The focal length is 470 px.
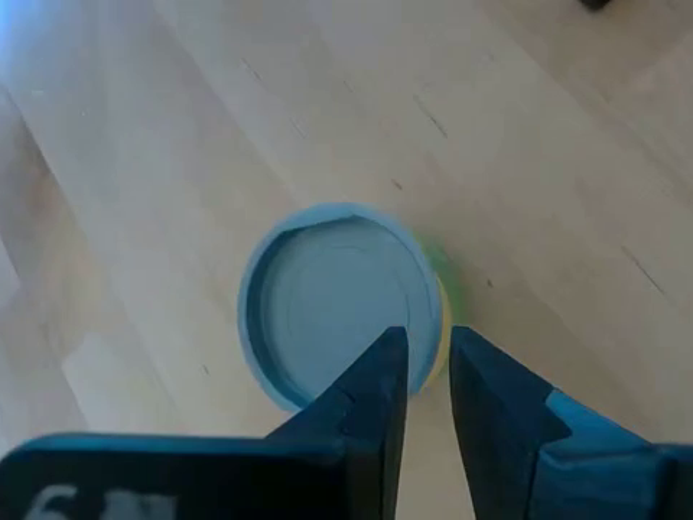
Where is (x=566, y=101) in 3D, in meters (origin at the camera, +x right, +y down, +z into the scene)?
(0.071, -0.051, 0.144)

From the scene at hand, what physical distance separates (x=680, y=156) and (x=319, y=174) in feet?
0.393

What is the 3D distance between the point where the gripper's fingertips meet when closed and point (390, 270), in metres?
0.030

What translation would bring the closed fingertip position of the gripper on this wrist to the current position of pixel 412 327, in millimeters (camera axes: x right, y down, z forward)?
(0, -2, 19)

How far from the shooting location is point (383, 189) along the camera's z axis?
0.169 meters

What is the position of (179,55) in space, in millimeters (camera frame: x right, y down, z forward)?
(-75, -92, 217)

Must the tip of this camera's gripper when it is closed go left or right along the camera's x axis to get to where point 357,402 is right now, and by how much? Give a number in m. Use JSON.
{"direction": "left", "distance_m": 0.017}

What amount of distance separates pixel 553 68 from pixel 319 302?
106 mm

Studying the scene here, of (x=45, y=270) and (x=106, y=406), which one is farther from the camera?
(x=45, y=270)

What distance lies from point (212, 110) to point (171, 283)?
0.077 m

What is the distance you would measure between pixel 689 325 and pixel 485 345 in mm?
78

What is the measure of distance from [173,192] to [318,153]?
72 mm

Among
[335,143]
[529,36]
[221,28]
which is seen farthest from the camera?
[221,28]

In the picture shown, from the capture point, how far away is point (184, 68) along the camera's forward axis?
0.215 meters

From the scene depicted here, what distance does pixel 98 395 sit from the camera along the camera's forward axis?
22.0cm

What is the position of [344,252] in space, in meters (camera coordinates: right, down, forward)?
(0.000, -0.002, 0.139)

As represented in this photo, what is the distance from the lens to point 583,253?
13.9cm

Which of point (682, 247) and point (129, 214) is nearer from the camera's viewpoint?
point (682, 247)

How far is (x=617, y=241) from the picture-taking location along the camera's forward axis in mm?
135

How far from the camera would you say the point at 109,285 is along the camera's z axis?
22.3 cm

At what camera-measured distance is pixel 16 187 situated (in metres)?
0.258

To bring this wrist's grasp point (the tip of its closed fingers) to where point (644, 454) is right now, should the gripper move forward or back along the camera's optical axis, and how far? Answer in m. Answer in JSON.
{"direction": "back", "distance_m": 0.072}

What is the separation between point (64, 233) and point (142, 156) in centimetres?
5.9

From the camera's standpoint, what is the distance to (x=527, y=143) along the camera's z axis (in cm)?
14.9

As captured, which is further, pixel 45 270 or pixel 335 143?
pixel 45 270

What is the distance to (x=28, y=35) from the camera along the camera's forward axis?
0.265 metres

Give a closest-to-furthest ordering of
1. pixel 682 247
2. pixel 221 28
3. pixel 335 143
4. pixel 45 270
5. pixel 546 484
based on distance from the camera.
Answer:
pixel 546 484
pixel 682 247
pixel 335 143
pixel 221 28
pixel 45 270
